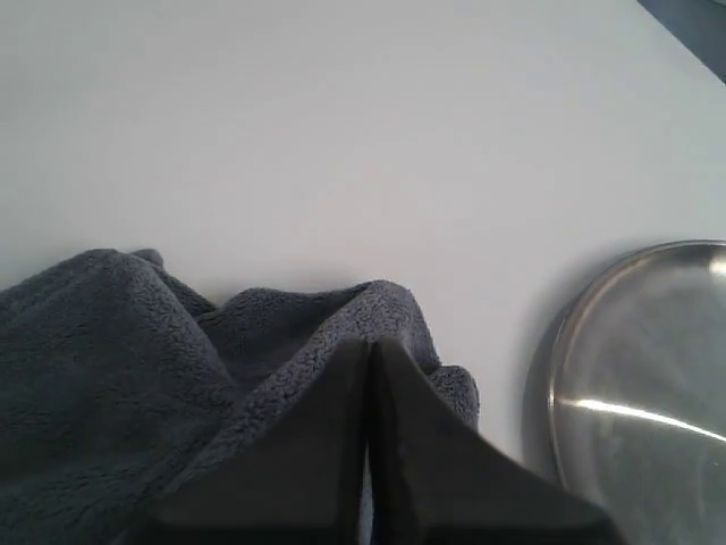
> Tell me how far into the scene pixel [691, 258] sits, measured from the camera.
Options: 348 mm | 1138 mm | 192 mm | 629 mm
348 mm
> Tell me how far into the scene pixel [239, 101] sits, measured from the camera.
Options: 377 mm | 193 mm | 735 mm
377 mm
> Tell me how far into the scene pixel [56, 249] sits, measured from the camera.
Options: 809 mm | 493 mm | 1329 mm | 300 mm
300 mm
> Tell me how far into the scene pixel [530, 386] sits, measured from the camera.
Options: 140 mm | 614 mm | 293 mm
293 mm
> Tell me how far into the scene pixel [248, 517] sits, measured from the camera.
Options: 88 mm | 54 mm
54 mm
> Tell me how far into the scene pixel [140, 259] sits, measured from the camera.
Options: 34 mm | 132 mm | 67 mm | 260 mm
260 mm
